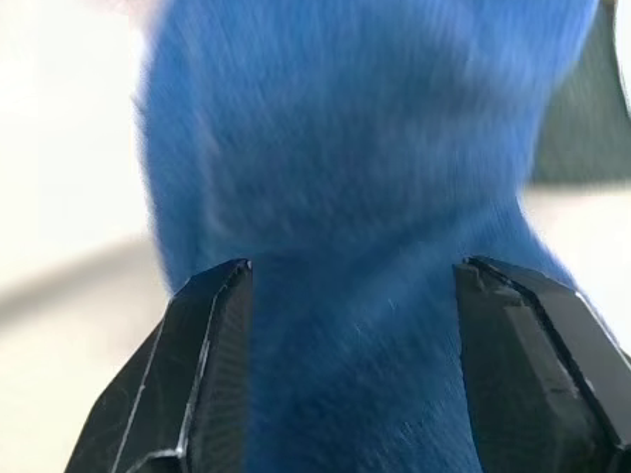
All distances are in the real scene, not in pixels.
est. distance pixel (503, 372) to pixel (571, 383):
1 cm
viewer distance to pixel (541, 384):
6 cm
pixel (355, 449) z-depth:
10 cm
viewer distance to pixel (592, 122):
15 cm
3D dist pixel (592, 122) to pixel (355, 449):
11 cm
pixel (571, 383) range from camera:
6 cm
range to pixel (213, 429):
7 cm
